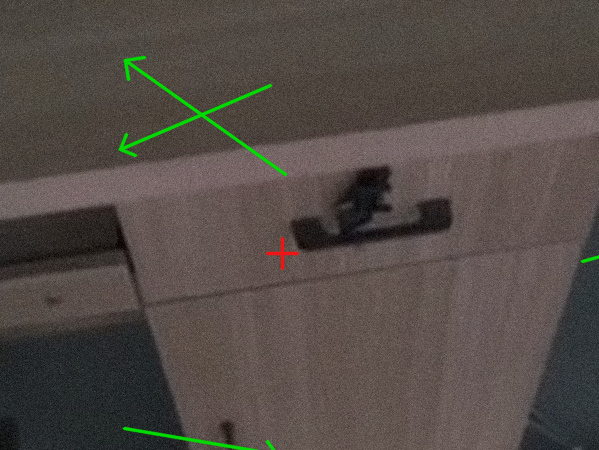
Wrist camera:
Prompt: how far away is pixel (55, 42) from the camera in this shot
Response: around 551 millimetres

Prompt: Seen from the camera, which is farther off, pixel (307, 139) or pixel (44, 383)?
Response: pixel (44, 383)

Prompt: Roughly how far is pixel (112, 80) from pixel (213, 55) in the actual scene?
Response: around 62 millimetres

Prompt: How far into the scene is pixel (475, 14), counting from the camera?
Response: around 572 millimetres

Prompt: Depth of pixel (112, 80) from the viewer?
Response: around 526 millimetres

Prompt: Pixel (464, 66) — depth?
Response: around 535 millimetres

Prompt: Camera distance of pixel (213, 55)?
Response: around 539 millimetres

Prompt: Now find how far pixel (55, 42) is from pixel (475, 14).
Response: around 263 millimetres

